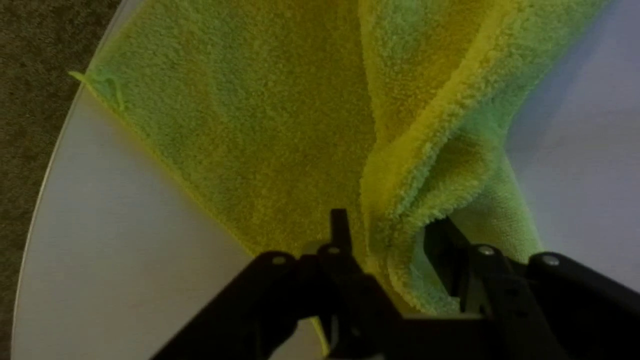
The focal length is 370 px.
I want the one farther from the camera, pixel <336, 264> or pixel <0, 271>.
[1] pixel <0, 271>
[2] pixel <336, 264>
[1] pixel <0, 271>
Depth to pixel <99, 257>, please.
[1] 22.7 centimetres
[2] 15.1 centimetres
[1] 22.7 centimetres
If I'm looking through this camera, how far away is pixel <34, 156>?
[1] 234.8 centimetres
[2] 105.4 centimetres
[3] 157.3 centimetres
[2] 105.4 centimetres
